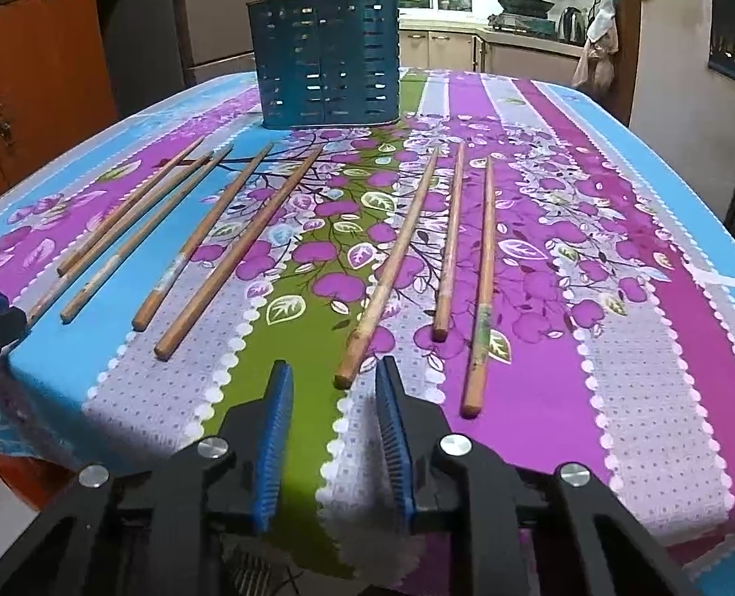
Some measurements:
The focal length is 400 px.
> From the camera's viewpoint, is the point at (563, 189) closer in than the point at (240, 144)? Write 1 for yes and 0 for no.
1
> Give me the range from the camera to the point at (649, 346). I need it in m.
0.150 m
> Tell me how far into the scene the point at (613, 504) sits, measured from the camera. I need it in m.
0.060 m
> Please tell me the depth of the point at (104, 184) as seen from the camera. I need it in m.
0.303 m
> The point at (512, 440) or the point at (549, 198), farther from camera?
the point at (549, 198)
> What distance is there between the point at (512, 440) and the point at (649, 346)? I need it in m.
0.090 m
